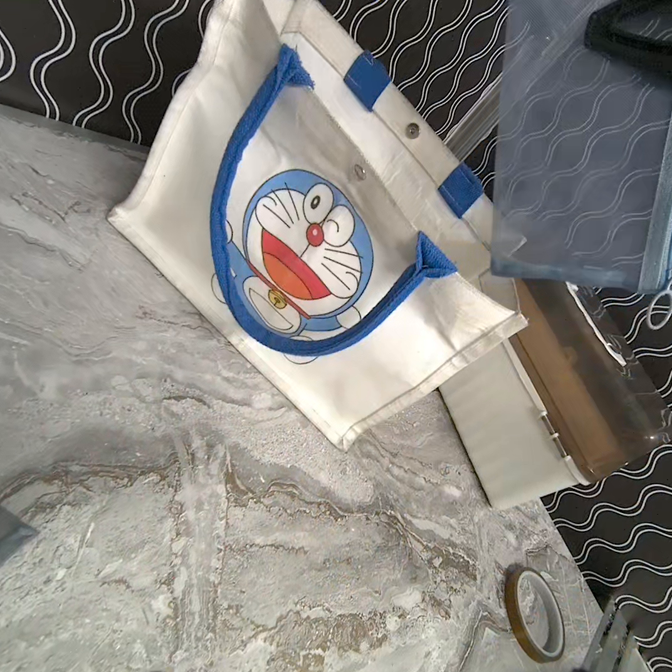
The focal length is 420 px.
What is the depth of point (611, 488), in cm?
61.4
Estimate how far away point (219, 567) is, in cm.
30.4
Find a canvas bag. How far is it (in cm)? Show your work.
Pixel: (303, 207)
Edges: (184, 81), (466, 364)
Size in the image = √((466 − 184)² + (364 − 81)²) = 400 px
True size ≈ 30.1 cm
Distance = focal length × true size / size in the image = 420 × 30.1 / 400 = 31.6 cm
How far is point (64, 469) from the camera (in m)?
0.27
